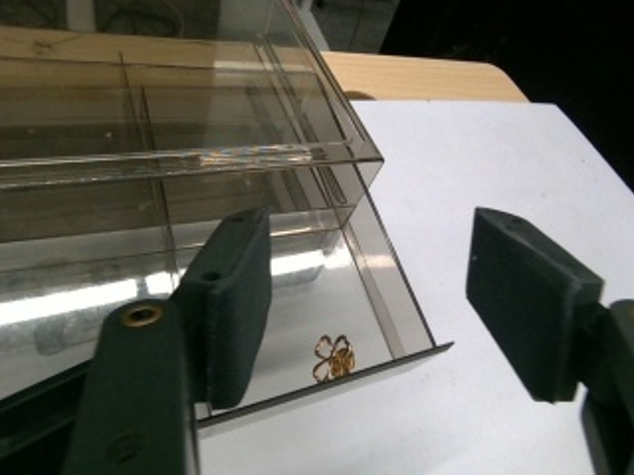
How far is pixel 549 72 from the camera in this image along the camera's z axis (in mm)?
1074

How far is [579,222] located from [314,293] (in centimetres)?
26.8

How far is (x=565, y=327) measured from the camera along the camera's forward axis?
0.07 meters

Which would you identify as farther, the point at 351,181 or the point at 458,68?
the point at 458,68

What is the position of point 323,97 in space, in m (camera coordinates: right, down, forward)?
(0.003, -0.062, 0.190)

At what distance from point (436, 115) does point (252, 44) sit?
8.04 inches

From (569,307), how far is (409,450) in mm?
173

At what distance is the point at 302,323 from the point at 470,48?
1304 mm

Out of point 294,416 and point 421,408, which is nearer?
point 294,416

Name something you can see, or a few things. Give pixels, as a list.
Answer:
- small gold clover-shaped charm (333,357)

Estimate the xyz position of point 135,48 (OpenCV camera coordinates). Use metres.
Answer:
(-0.096, -0.101, 0.234)

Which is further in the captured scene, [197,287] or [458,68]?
[458,68]

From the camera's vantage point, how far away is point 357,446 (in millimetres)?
209

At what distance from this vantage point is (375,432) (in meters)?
0.21

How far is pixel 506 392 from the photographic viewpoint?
25.0 centimetres

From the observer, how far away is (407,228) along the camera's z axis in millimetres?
301

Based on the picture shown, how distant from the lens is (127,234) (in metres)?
0.15

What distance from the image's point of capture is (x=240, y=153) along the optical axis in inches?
5.97
